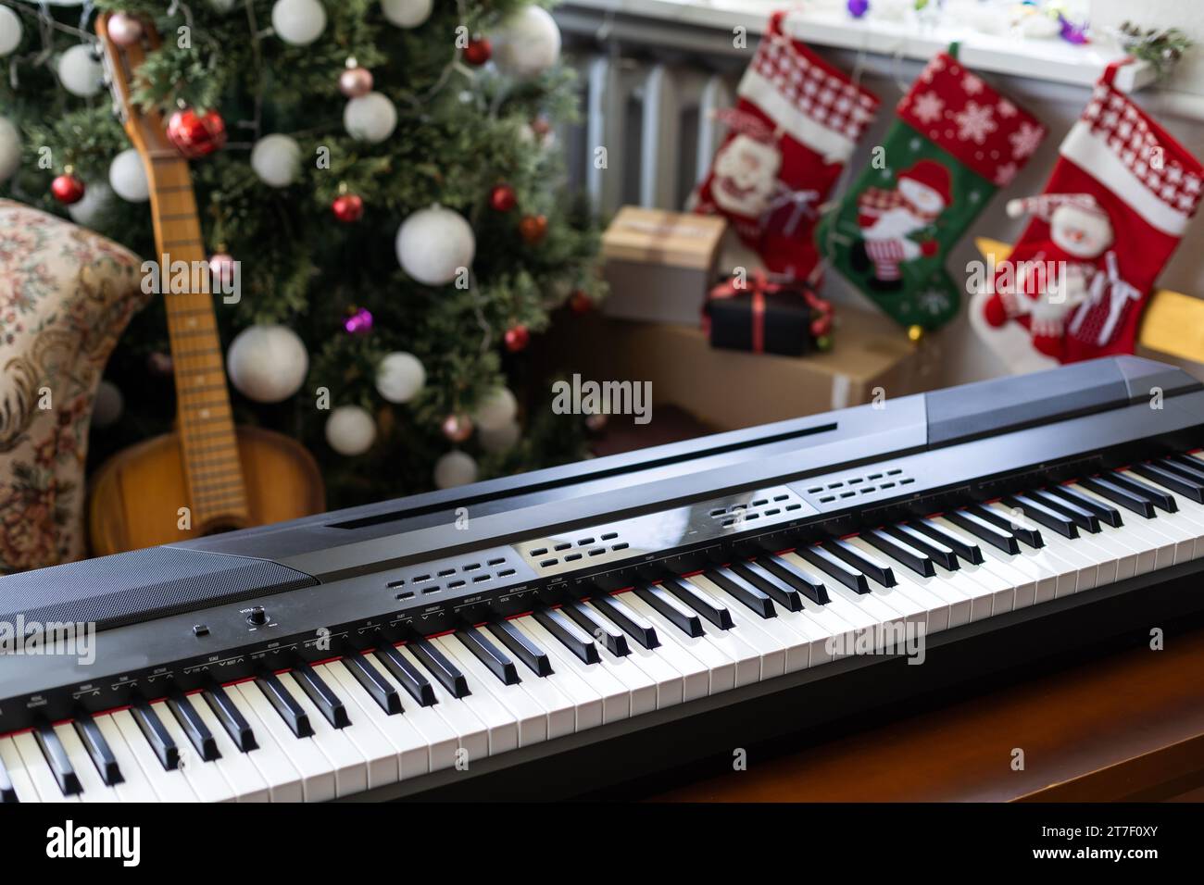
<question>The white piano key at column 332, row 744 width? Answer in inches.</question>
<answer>1.0</answer>
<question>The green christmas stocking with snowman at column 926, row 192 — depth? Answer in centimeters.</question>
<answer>292.6</answer>
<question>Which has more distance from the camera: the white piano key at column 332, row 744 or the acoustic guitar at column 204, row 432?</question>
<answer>acoustic guitar</answer>
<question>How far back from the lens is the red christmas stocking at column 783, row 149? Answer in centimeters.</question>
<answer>305.5</answer>
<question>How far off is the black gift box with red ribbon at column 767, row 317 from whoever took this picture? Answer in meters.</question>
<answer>2.895</answer>
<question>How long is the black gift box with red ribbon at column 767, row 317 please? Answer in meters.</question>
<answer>0.190</answer>
